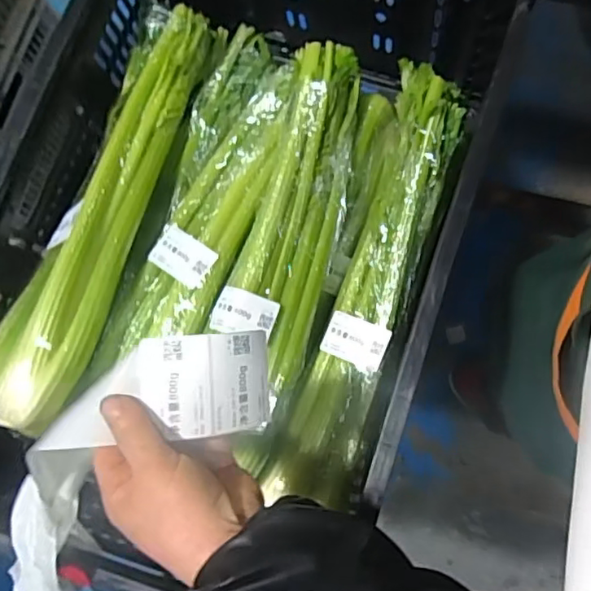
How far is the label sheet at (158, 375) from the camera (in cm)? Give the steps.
Opposite edges: (36, 442), (268, 419)
True span ~ 14.3 cm
Span in the image = sqrt((268 - 36)**2 + (442 - 419)**2) = 233 px
Focal length ~ 570 px
Distance from the camera = focal length * true span / span in the image = 570 * 14.3 / 233 = 35.0 cm
